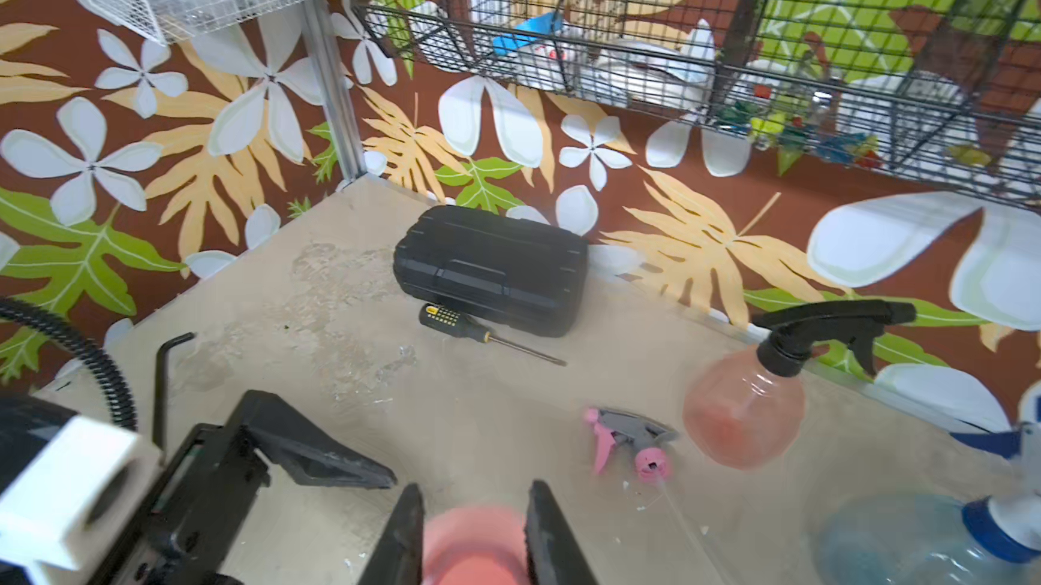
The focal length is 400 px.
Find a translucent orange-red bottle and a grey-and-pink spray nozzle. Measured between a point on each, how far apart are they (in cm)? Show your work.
Translucent orange-red bottle: pixel (743, 411), depth: about 35.5 cm
Grey-and-pink spray nozzle: pixel (619, 426), depth: about 41.7 cm
Gap across the image: about 9.3 cm
Depth gap = 41.7 - 35.5 = 6.2 cm
Straight-line distance = sqrt(gap across the image^2 + depth gap^2) = sqrt(9.3^2 + 6.2^2) = 11.2 cm
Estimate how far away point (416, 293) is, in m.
0.547
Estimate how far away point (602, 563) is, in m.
0.351
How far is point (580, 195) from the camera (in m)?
0.570
